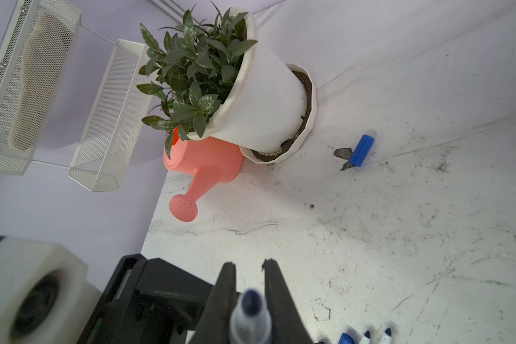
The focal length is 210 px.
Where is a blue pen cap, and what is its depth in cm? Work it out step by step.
Pixel: (364, 146)
Edge pixels: (354, 164), (370, 136)
Size in the image = sqrt((370 - 354)^2 + (164 - 136)^2) = 32 px
Physical size ≈ 3.5 cm
Distance = focal length * physical size / size in the image = 210 * 3.5 / 32 = 23.0 cm
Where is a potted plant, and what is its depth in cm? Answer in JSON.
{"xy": [228, 91], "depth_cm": 22.9}
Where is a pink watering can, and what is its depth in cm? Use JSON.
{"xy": [209, 159], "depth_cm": 35.2}
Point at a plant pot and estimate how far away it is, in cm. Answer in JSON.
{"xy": [255, 120], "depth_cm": 25.8}
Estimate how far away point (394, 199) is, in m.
0.213
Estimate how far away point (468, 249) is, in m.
0.169
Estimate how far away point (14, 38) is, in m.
0.426
